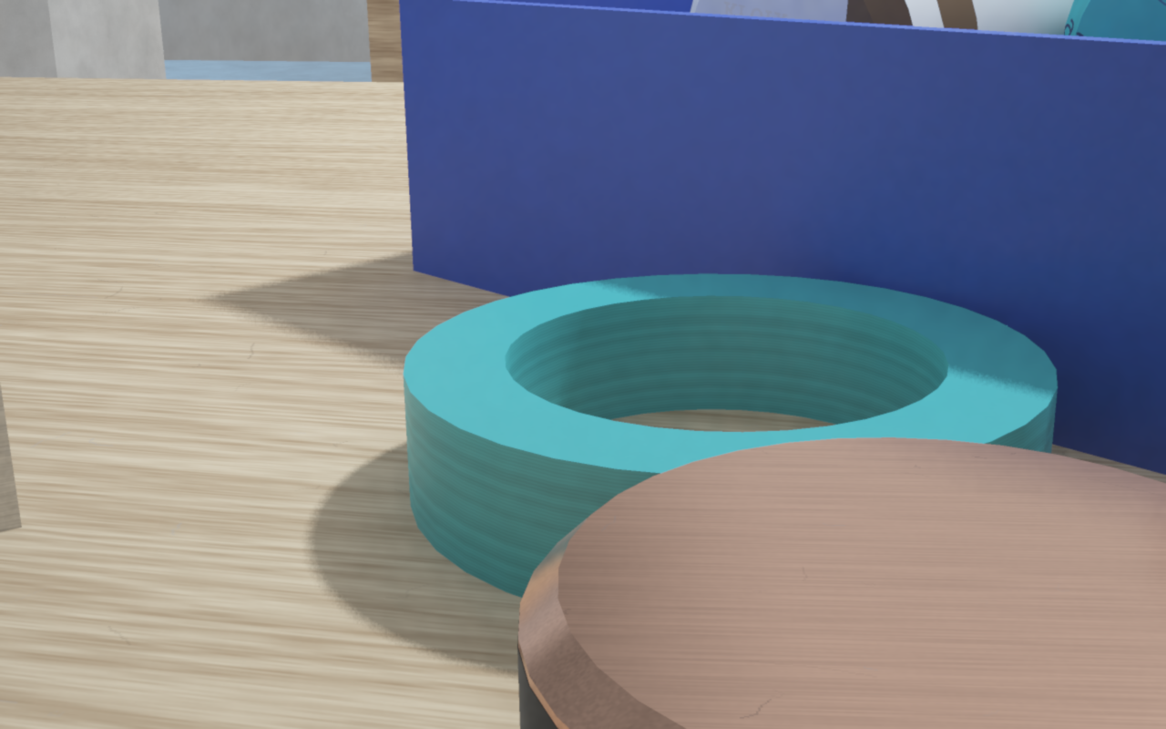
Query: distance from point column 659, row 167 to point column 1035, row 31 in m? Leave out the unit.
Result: 0.113
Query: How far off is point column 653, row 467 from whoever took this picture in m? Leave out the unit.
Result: 0.201
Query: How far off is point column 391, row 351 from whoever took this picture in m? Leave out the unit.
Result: 0.333
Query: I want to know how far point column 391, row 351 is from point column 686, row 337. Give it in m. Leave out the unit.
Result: 0.080
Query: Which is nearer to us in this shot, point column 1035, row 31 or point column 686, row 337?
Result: point column 686, row 337
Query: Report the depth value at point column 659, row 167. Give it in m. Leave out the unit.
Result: 0.328
